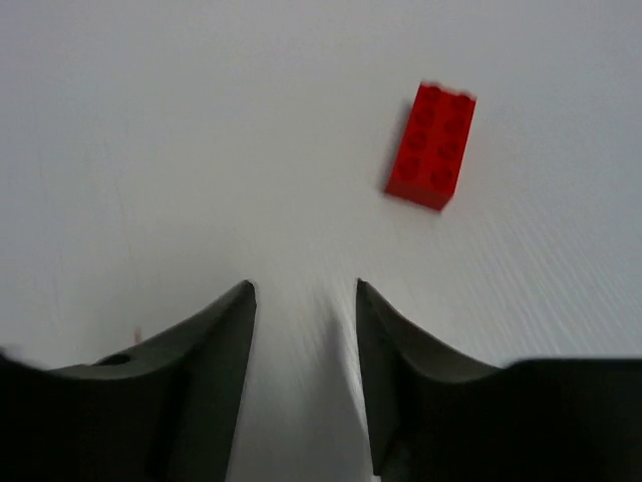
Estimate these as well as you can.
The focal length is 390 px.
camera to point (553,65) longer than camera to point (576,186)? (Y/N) Y
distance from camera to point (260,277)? about 0.181m
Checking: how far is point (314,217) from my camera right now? about 0.194m
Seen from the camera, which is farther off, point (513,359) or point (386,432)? point (513,359)
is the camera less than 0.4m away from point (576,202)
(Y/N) Y
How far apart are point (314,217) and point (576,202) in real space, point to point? about 0.140m
